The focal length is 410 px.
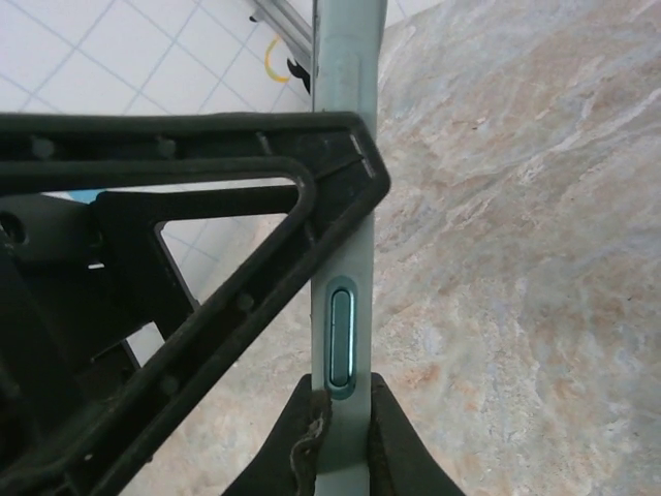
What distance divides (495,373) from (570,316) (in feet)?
0.169

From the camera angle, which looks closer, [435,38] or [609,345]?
[609,345]

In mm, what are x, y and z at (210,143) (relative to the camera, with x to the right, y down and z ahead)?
(-19, -16, 61)

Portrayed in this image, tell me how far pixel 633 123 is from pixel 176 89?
0.559m

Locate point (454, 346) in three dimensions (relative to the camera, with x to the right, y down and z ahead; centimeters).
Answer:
(7.7, 6.2, 25.7)

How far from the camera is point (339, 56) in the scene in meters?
0.075

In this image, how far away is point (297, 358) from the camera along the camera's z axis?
1.174 ft

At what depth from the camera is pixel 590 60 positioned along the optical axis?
11.57 inches

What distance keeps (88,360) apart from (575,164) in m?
0.283

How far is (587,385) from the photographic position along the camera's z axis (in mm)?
196

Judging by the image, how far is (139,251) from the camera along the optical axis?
0.449 ft

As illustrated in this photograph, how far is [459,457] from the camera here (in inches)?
8.71

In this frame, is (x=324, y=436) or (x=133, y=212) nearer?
(x=324, y=436)

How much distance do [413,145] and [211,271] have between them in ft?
1.281

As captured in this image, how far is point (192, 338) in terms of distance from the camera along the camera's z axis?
5.9cm

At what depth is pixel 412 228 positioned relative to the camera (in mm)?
337

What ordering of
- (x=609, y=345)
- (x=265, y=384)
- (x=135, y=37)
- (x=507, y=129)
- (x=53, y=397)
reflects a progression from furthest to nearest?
1. (x=135, y=37)
2. (x=265, y=384)
3. (x=507, y=129)
4. (x=609, y=345)
5. (x=53, y=397)
